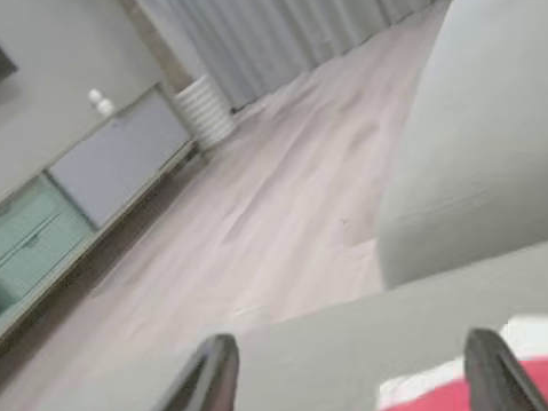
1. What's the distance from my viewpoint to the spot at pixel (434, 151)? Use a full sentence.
Along the camera's viewing axis, the spot at pixel (434, 151) is 0.61m out.
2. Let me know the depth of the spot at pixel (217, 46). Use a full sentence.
The distance from the camera to the spot at pixel (217, 46) comes out to 4.22m.
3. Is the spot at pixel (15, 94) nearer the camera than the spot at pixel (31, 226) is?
No.
